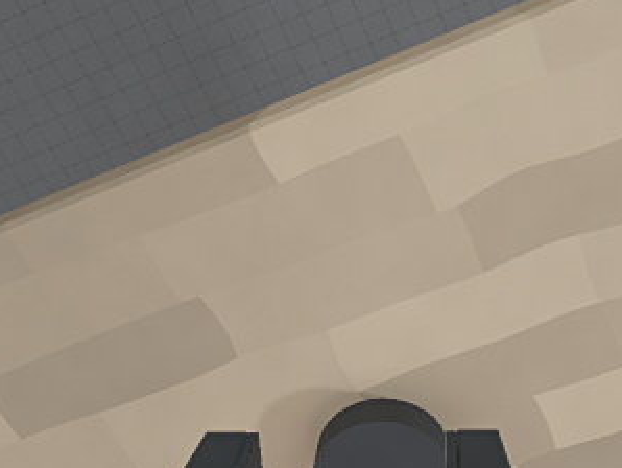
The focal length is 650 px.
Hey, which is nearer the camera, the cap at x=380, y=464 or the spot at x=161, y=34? The cap at x=380, y=464.
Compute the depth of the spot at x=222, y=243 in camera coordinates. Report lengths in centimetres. 20.9 centimetres.
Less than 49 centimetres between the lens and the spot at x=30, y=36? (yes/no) No.
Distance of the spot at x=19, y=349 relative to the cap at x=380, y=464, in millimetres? 124 millimetres.
